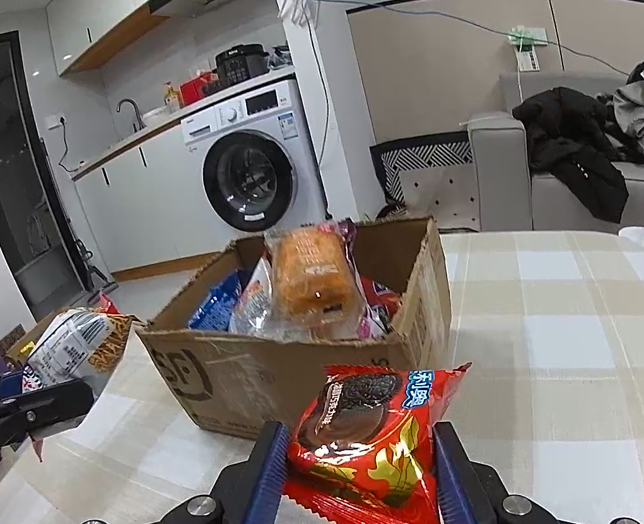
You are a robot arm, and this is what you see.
> As seen in the photo, which lies farther from the camera: the glossy red packet seen at 371,444 or pixel 316,331?
[A] pixel 316,331
[B] the glossy red packet seen at 371,444
A
> What depth does the camera see the cardboard box seen at 277,368 at?
[A] 0.214 metres
[B] 0.105 metres
[C] 0.051 metres
[D] 0.438 metres
A
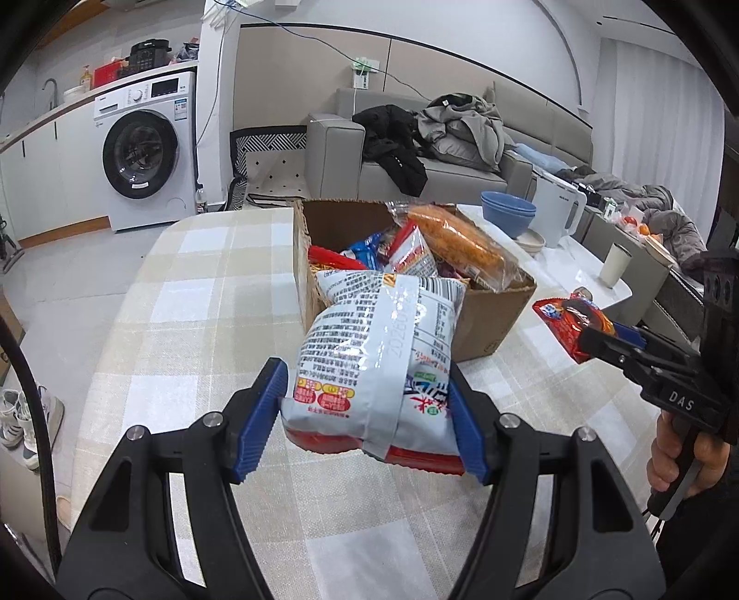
> As seen in the photo, which lies farther from the camera: the crinkly bag seen at 379,360 or pixel 476,338?
[A] the crinkly bag seen at 379,360
[B] pixel 476,338
B
> What depth does the camera see pixel 409,163 at?
[A] 0.605 metres
[B] 0.922 metres
[C] 2.141 metres
[D] 1.405 metres
D
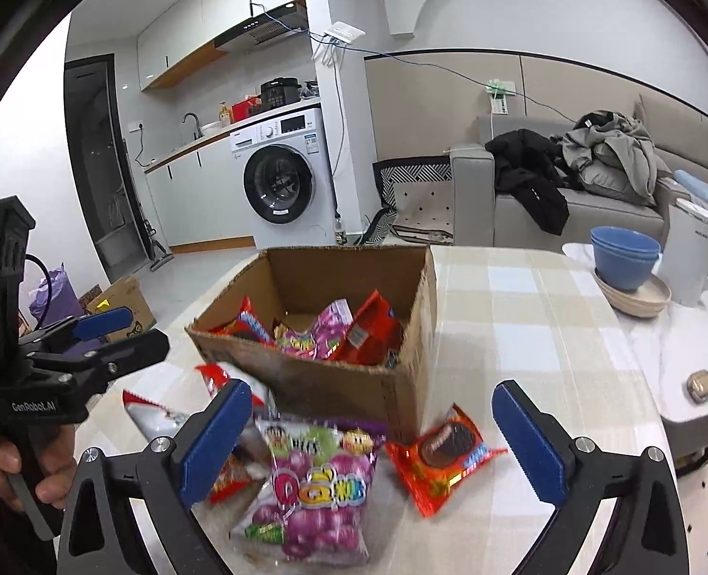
> As seen in the photo, which lies farther from the camera: the open cardboard box seen at 321,382 or the purple candy bag seen at 316,487?
[A] the purple candy bag
[B] the open cardboard box
B
> What depth does the camera see the orange cookie packet seen at 442,458 at?
[A] 0.171 metres
[B] 0.099 metres
[C] 0.057 metres
[D] 0.033 metres
A
